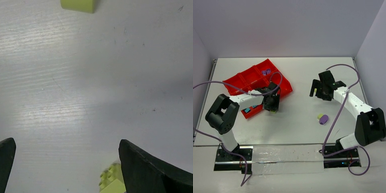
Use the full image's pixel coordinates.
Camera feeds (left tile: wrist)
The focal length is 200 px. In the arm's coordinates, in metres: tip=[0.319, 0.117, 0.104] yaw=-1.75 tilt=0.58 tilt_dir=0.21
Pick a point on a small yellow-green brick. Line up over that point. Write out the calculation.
Small yellow-green brick: at (113, 184)
Spot straight below the gripper: (88, 109)
Error right in the image ≈ 0.036 m
Error up in the image ≈ -0.081 m
Image right, in the arm's axes = (cos(yaw), sin(yaw)) = (cos(-1.75), sin(-1.75)) = (-0.178, -0.984)
Image up, in the arm's axes = (-sin(yaw), cos(yaw)) = (0.984, -0.178)
Move = error right × image right + error up × image up = 0.036 × (-0.178, -0.984) + (-0.081) × (0.984, -0.178) = (-0.086, -0.021) m
New position = tip + move = (0.319, 0.117) + (-0.086, -0.021) = (0.233, 0.096) m
Length of the move = √((-0.086)² + (-0.021)²) = 0.089 m
Lined up already (within 0.02 m)? 0.089 ≥ 0.02, so no
